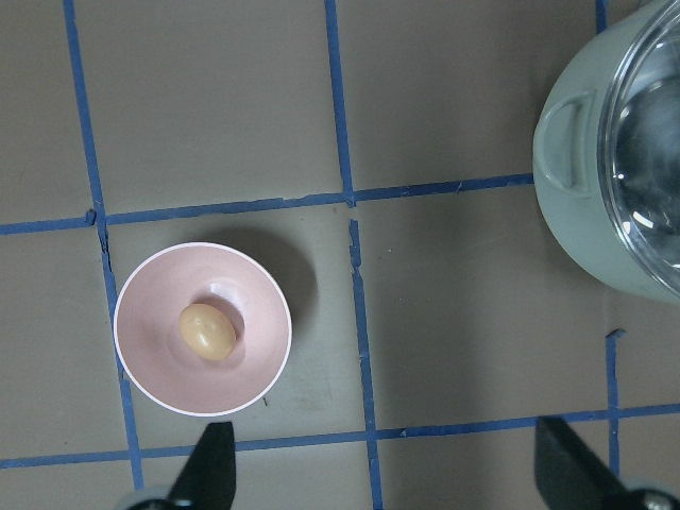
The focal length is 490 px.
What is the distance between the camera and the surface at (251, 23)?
17.7 inches

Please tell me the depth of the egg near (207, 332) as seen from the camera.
17.5 inches

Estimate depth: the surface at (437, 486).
19.6 inches

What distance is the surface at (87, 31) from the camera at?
17.8 inches

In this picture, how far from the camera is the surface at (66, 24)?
17.8 inches

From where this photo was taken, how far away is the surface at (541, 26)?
17.5 inches

